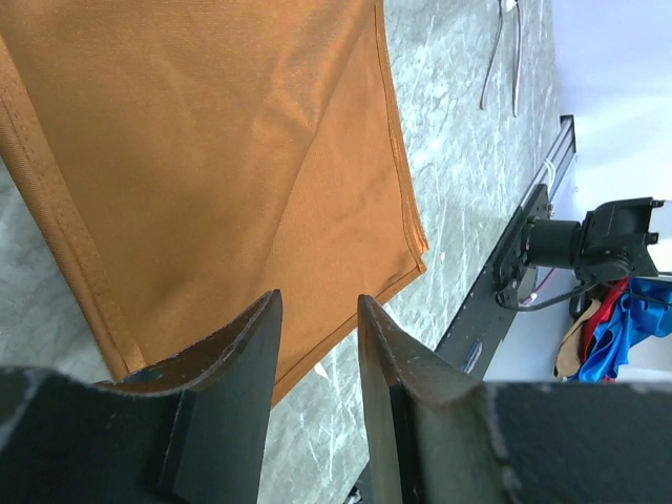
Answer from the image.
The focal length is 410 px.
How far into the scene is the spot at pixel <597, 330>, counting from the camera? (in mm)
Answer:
The distance between the lens and the spot at pixel <597, 330> is 795 millimetres.
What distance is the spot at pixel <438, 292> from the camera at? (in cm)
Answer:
The distance between the lens and the spot at pixel <438, 292> is 39.4 centimetres.
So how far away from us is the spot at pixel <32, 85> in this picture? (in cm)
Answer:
Along the camera's viewing axis, the spot at pixel <32, 85> is 14.2 centimetres out.
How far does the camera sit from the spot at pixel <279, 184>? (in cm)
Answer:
The camera is separated from the spot at pixel <279, 184> by 22.9 centimetres.
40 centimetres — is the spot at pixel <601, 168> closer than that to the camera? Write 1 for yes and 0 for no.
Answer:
0
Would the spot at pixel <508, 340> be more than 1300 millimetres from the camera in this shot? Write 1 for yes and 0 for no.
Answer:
0
